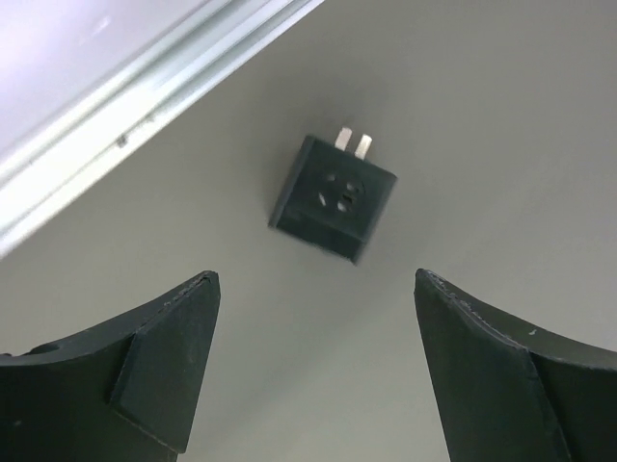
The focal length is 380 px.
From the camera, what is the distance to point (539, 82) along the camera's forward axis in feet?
0.932

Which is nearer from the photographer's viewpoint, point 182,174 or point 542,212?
point 182,174

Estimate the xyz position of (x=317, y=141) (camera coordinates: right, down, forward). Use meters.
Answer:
(0.002, -0.050, 0.212)

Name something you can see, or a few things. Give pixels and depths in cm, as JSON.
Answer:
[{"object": "dark table", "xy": [501, 115], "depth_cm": 28.3}, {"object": "silver rail", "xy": [146, 91], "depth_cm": 27.3}]

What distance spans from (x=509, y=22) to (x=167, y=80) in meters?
0.257

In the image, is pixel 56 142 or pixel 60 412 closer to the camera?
pixel 60 412

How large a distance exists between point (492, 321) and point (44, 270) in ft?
0.937

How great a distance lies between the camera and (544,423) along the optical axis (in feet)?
0.204

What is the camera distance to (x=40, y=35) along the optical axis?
0.218 metres

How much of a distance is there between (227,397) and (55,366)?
0.794 ft

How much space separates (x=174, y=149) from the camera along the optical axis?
26.2cm

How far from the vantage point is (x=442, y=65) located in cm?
27.6

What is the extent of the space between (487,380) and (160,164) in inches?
9.62

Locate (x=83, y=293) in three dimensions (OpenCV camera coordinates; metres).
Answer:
(-0.162, 0.043, 0.263)

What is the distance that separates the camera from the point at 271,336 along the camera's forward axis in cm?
27.8

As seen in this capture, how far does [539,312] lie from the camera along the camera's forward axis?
0.980 feet

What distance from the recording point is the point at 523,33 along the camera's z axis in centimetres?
28.0

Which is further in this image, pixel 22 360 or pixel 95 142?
pixel 95 142
